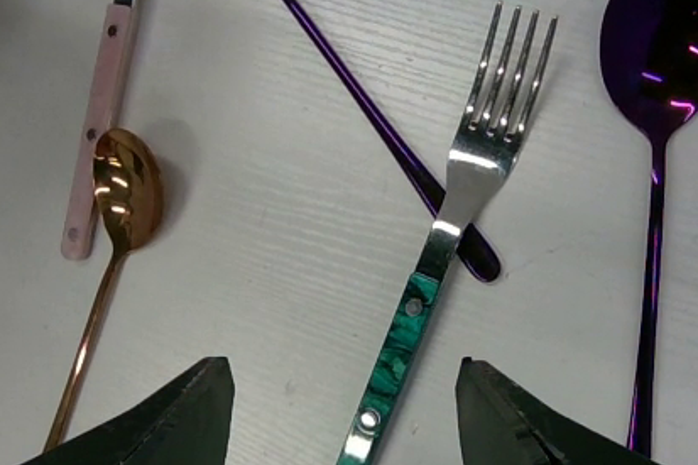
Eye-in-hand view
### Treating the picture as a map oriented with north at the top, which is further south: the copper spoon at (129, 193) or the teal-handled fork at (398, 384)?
the teal-handled fork

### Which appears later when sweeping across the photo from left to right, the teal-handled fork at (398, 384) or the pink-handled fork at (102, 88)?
the teal-handled fork

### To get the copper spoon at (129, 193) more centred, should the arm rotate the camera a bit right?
no

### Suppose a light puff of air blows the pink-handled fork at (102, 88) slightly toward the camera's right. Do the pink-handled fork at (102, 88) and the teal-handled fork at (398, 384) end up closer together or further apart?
closer together

